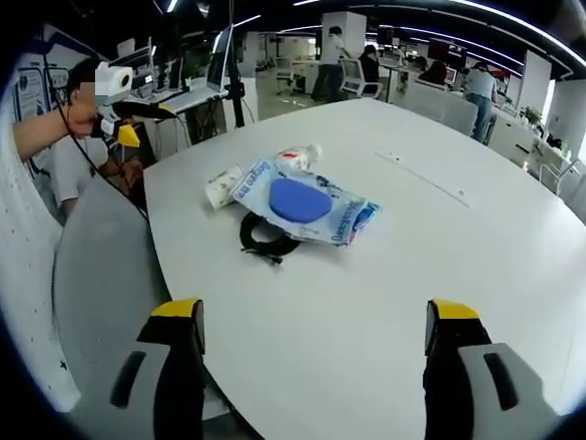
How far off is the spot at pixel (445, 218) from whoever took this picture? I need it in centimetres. 35 centimetres from the camera.
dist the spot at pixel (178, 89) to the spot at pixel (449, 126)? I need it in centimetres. Roughly 172 centimetres.
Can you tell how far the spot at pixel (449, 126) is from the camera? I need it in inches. The depth is 32 inches.
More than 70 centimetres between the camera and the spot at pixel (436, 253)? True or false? false
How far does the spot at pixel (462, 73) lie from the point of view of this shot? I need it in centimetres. The depth is 170 centimetres.
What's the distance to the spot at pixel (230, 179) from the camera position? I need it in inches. Depth: 15 inches.
